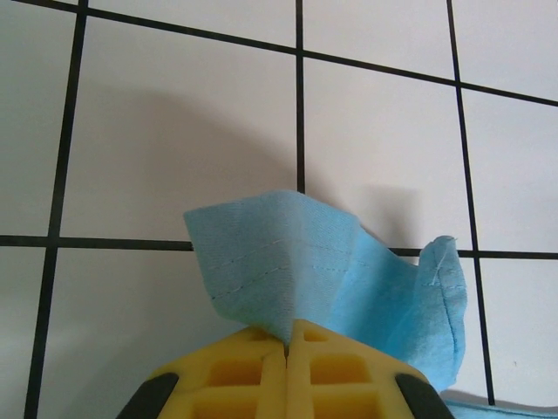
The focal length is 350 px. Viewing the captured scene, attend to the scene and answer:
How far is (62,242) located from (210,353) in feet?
0.295

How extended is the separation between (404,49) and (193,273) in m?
0.168

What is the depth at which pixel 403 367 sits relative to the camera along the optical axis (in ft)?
0.219

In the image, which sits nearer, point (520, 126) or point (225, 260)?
point (225, 260)

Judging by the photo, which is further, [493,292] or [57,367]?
[493,292]

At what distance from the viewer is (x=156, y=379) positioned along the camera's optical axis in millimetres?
62

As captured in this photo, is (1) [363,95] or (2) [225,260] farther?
(1) [363,95]

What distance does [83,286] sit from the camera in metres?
0.128

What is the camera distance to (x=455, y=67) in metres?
0.205

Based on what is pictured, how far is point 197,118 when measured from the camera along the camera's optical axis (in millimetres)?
153

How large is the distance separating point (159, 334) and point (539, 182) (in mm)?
227

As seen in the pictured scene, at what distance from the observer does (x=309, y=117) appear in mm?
170

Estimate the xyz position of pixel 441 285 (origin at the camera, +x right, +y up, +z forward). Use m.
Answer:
(0.066, -0.029, 0.138)

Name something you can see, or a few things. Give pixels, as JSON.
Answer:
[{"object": "blue t-shirt", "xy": [296, 262]}]

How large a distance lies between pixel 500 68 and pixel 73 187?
24.9 centimetres

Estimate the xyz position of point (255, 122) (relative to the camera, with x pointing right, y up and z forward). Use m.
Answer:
(-0.010, 0.041, 0.161)

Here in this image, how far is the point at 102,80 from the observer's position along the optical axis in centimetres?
14.4

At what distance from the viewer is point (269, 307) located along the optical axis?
88 millimetres
